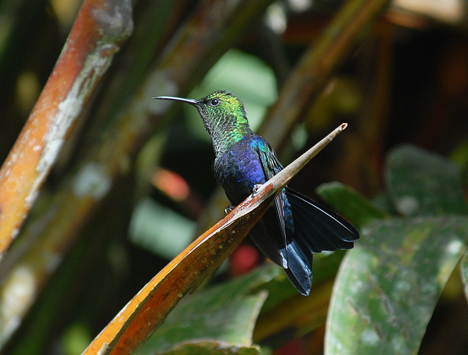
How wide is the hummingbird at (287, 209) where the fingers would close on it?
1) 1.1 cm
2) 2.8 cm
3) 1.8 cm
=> 2) 2.8 cm
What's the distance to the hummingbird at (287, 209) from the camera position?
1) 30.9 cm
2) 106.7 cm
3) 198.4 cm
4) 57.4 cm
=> 1) 30.9 cm
